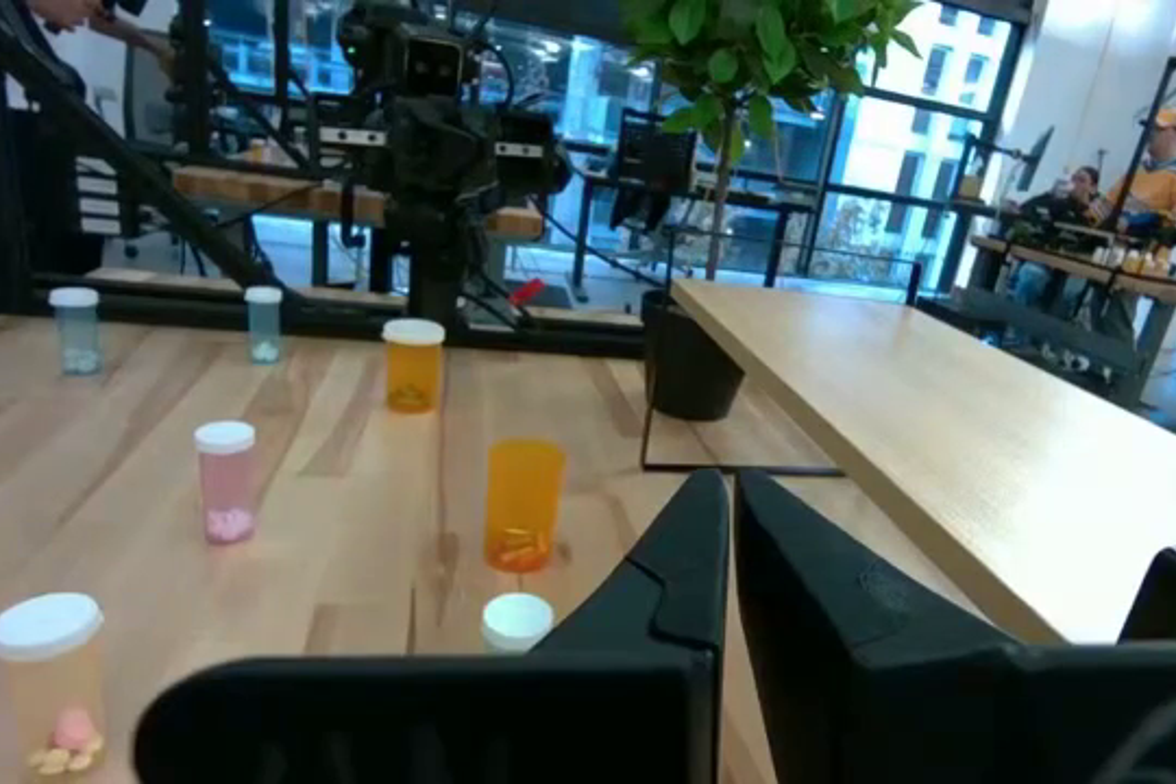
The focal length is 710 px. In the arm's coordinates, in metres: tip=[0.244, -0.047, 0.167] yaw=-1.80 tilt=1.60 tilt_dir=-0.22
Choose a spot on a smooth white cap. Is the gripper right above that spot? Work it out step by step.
Smooth white cap: pixel (49, 623)
Spot straight below the gripper: below the image
Gap right in the image ≈ -0.193 m
Gap up in the image ≈ 0.091 m
Image right, in the arm's axes = (cos(yaw), sin(yaw)) = (cos(-1.80), sin(-1.80)) = (-0.227, -0.974)
Image up, in the arm's axes = (-sin(yaw), cos(yaw)) = (0.974, -0.227)
Move = gap right × image right + gap up × image up = -0.193 × (-0.227, -0.974) + 0.091 × (0.974, -0.227) = (0.132, 0.167) m
Goal = tip + move = (0.244, -0.047) + (0.132, 0.167) = (0.376, 0.120) m
Distance to move = √(0.132² + 0.167²) = 0.213 m
Lined up (within 0.02 m)? 0.213 ≥ 0.02, so no
